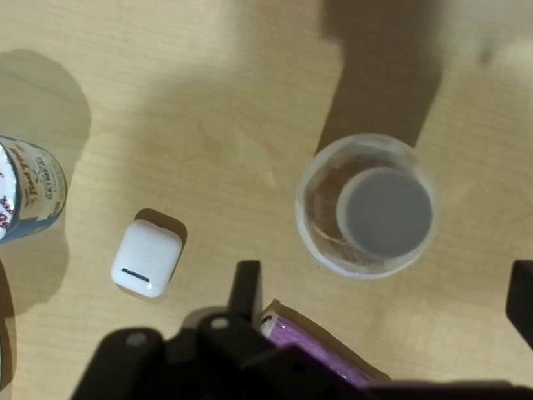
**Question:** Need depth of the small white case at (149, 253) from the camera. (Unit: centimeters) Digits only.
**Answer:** 35.3

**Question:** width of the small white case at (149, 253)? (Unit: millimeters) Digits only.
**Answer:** 43

